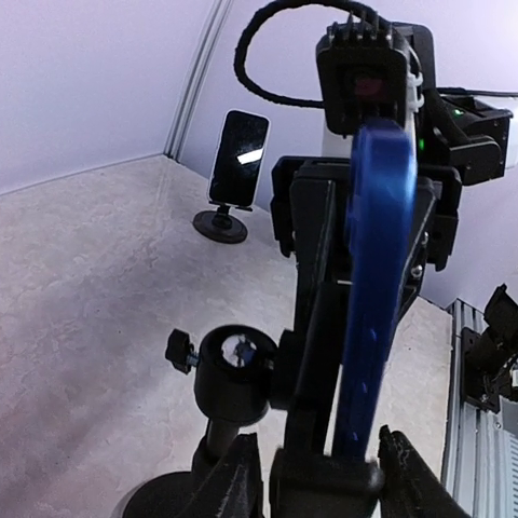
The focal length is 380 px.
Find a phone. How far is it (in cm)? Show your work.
Pixel: (233, 180)
Endpoints: (217, 154), (260, 163)
Size in pixels = √((260 − 217)² + (163 − 154)²) = 44 px
Real size ≈ 6.8 cm
Depth = focal length × real size ÷ size in pixels = 380 × 6.8 ÷ 44 = 58.7 cm
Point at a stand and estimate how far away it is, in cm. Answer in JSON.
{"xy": [221, 227], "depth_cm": 61.3}
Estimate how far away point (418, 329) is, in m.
0.61
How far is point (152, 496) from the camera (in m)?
0.23
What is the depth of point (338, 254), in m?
0.15
